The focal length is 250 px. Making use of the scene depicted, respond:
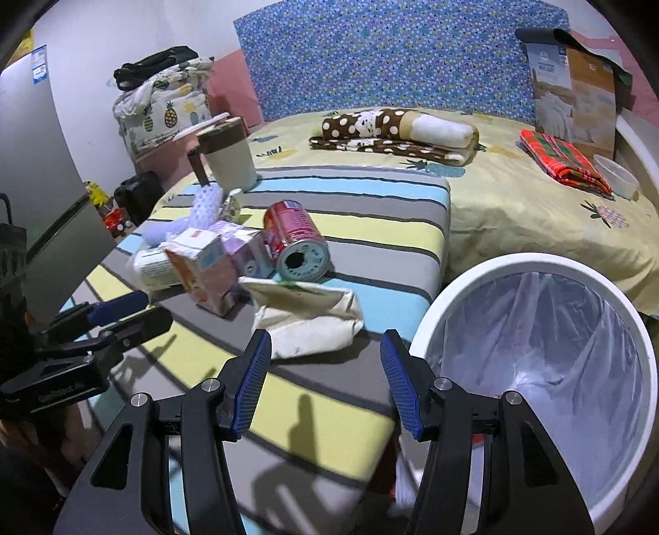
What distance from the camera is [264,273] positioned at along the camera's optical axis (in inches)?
9.59

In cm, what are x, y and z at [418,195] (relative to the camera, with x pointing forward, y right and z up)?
(31.2, 12.9, 10.4)

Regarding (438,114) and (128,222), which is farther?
(128,222)

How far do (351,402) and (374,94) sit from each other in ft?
4.715

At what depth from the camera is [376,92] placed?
1083 millimetres

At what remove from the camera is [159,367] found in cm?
19.1

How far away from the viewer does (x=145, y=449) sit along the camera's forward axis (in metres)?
0.044

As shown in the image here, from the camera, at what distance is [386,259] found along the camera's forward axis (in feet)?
0.779

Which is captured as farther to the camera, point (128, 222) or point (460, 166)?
point (128, 222)

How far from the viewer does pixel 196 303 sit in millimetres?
244

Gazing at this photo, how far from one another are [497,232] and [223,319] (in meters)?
0.486

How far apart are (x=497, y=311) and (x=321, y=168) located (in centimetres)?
37.5

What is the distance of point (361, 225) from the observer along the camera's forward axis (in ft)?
0.936

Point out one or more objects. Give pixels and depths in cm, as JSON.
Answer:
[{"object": "can", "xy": [295, 239], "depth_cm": 20.6}, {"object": "cream bag", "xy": [305, 317], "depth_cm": 18.4}, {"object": "white bin", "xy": [536, 264], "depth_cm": 17.3}]

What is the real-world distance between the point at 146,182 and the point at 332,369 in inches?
51.28

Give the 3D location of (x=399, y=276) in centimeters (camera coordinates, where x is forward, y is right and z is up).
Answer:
(21.9, 6.9, -0.3)

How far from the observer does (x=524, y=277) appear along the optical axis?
0.604ft

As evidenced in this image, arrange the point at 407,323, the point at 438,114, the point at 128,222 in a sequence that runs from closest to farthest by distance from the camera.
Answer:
1. the point at 407,323
2. the point at 438,114
3. the point at 128,222
